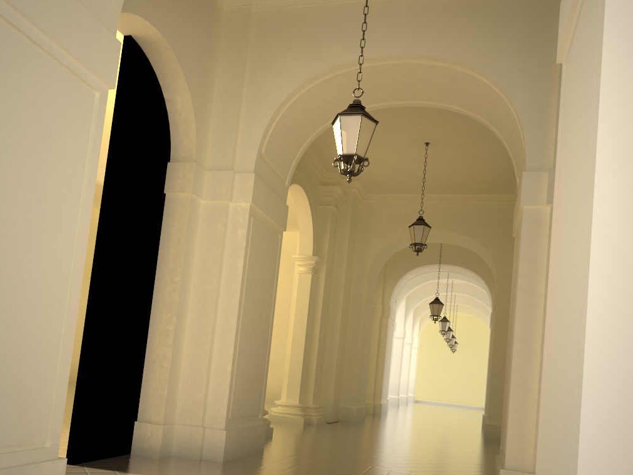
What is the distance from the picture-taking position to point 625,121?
2.34 m

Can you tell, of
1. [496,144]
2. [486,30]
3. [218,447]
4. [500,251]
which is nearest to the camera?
[218,447]

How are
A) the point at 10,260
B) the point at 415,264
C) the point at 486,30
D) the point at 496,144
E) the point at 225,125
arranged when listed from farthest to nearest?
the point at 415,264
the point at 496,144
the point at 225,125
the point at 486,30
the point at 10,260

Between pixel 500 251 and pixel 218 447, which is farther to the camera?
pixel 500 251

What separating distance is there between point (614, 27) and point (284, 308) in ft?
62.8

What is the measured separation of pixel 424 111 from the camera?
37.0 ft

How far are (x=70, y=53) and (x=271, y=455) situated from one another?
5906 mm

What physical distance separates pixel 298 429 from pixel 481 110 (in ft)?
25.1

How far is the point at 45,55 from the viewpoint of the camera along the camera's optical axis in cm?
434

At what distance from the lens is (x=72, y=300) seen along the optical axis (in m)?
4.45

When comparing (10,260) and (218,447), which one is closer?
(10,260)

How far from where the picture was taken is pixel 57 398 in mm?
4243

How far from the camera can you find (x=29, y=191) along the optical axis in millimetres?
4077

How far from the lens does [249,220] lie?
7823mm

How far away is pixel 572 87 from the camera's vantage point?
129 inches

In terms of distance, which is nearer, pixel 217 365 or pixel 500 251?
pixel 217 365

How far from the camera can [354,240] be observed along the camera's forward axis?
16.1 m

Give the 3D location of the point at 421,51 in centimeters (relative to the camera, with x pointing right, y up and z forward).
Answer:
(139, 241, 771)

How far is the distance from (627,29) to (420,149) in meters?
10.7

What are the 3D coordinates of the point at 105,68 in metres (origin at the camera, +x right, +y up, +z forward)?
(-1.77, 1.39, 4.88)

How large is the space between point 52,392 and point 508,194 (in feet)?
43.9

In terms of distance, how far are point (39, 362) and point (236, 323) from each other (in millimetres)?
3520

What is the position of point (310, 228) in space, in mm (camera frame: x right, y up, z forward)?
(-150, 221, 14138)
